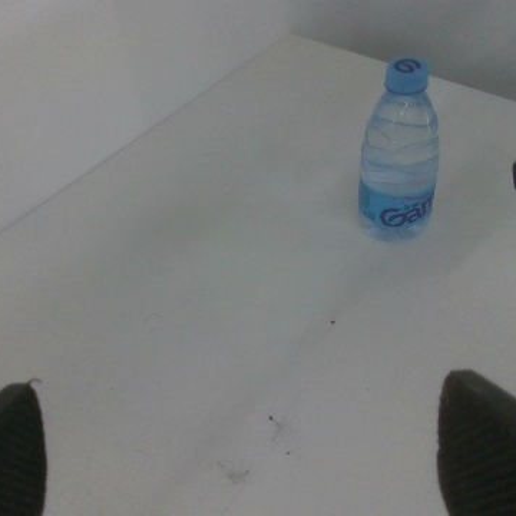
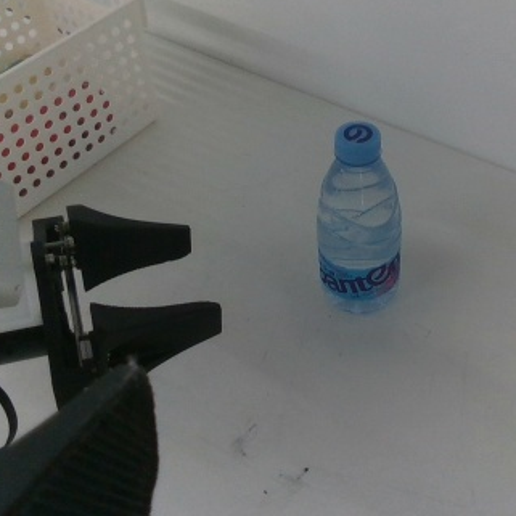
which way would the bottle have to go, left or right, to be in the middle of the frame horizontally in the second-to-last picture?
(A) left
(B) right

A

